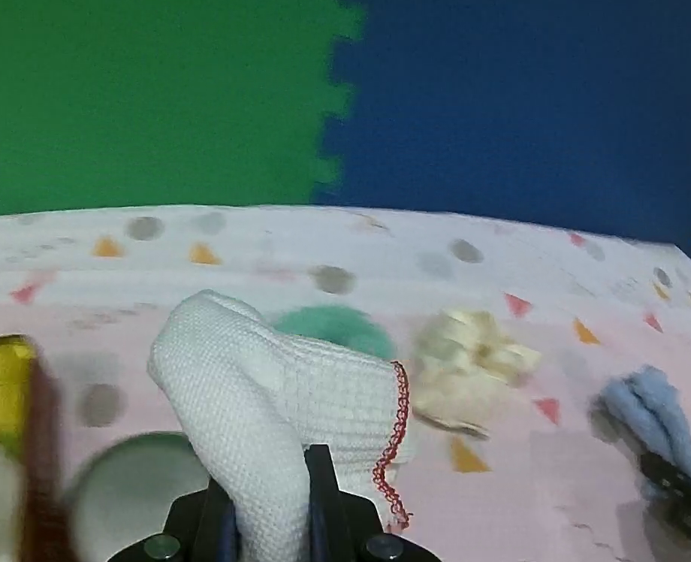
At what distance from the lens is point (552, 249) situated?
1.541 ft

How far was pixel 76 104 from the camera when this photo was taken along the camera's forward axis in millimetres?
334

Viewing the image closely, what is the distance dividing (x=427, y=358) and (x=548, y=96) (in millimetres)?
294

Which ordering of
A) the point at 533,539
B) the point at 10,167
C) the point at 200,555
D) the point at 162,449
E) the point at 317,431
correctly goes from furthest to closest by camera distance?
the point at 10,167 → the point at 533,539 → the point at 162,449 → the point at 317,431 → the point at 200,555

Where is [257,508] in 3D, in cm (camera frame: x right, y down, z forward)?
(-1.9, 5.2, 9.5)

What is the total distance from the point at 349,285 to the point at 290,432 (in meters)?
0.260

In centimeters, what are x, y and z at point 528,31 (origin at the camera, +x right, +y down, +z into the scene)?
(17.4, -23.1, 35.8)

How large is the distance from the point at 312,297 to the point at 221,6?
0.810ft

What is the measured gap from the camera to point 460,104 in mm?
405

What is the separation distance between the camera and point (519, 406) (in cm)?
31.4

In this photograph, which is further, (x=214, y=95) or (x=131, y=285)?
(x=214, y=95)

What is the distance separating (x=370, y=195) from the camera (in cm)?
46.2

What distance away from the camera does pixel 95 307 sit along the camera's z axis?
309 mm

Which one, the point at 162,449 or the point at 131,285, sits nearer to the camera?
the point at 162,449

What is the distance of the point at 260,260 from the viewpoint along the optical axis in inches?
14.68

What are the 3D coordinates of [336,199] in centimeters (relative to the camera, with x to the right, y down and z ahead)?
(-0.7, -8.2, 46.0)

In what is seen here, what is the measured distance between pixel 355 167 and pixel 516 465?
29.9 cm

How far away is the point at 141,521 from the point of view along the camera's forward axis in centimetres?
17.3

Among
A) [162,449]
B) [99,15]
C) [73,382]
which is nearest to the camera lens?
[162,449]

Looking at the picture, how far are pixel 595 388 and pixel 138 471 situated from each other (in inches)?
13.61

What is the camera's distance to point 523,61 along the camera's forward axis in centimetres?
37.9

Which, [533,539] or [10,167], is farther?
[10,167]
